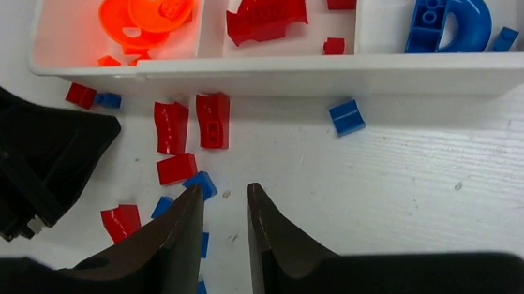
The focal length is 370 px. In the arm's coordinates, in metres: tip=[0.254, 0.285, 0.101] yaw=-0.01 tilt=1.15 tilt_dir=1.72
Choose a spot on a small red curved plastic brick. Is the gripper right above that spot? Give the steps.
Small red curved plastic brick: at (171, 115)
Where the gripper would land: (273, 206)
Error right in the image ≈ -0.062 m
Error up in the image ≈ 0.059 m
Image right, in the arm's axes = (cos(yaw), sin(yaw)) = (cos(-0.01), sin(-0.01)) = (1.000, -0.010)
Image up, in the arm's axes = (-sin(yaw), cos(yaw)) = (0.010, 1.000)
Move = error right · image right + error up · image up = -0.062 · (1.000, -0.010) + 0.059 · (0.010, 1.000) = (-0.061, 0.060) m
New position = tip + move = (0.254, 0.285) + (-0.061, 0.060) = (0.193, 0.345) m
Length of the move = √((-0.061)² + 0.060²) = 0.086 m
Lined up (within 0.02 m)? 0.086 ≥ 0.02, so no
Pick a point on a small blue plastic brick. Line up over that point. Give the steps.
Small blue plastic brick: at (345, 115)
Where the gripper would land: (273, 206)
Error right in the image ≈ 0.047 m
Error up in the image ≈ 0.049 m
Image right, in the arm's axes = (cos(yaw), sin(yaw)) = (cos(-0.01), sin(-0.01)) = (1.000, -0.010)
Image up, in the arm's axes = (-sin(yaw), cos(yaw)) = (0.010, 1.000)
Move = error right · image right + error up · image up = 0.047 · (1.000, -0.010) + 0.049 · (0.010, 1.000) = (0.047, 0.049) m
New position = tip + move = (0.254, 0.285) + (0.047, 0.049) = (0.301, 0.334) m
Length of the move = √(0.047² + 0.049²) = 0.068 m
Lined up to begin with (within 0.02 m)? 0.068 ≥ 0.02, so no
